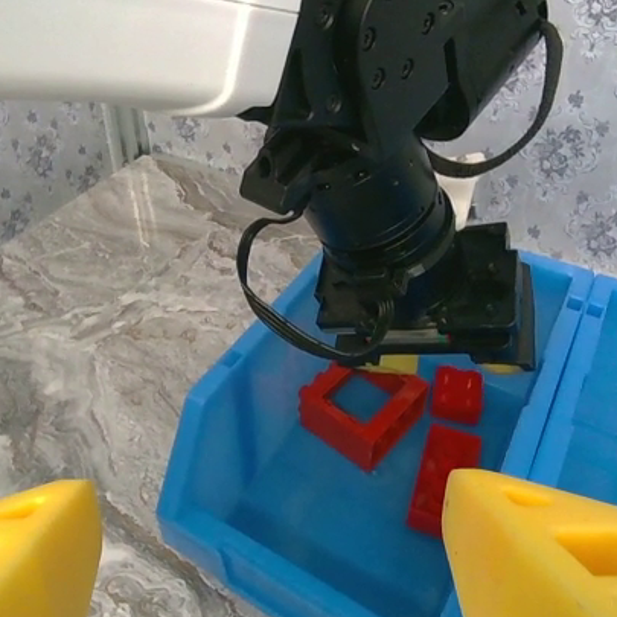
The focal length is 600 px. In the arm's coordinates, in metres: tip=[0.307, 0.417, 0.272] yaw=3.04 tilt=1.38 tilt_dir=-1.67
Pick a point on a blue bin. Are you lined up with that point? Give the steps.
Blue bin: at (300, 532)
Spot straight below the gripper: below the image
Offset right in the image: about 0.011 m
Offset up in the image: about 0.136 m
Image right, in the arm's axes = (cos(yaw), sin(yaw)) = (cos(3.04), sin(3.04)) = (-0.995, 0.101)
Image up, in the arm's axes = (-sin(yaw), cos(yaw)) = (-0.101, -0.995)
Move = offset right * image right + offset up * image up = 0.011 * (-0.995, 0.101) + 0.136 * (-0.101, -0.995) = (-0.025, -0.134) m
New position = tip + move = (0.307, 0.417) + (-0.025, -0.134) = (0.282, 0.283) m
Distance to move = sqrt((-0.025)^2 + (-0.134)^2) = 0.136 m
Lined up (within 0.02 m)? 0.136 >= 0.02, so no
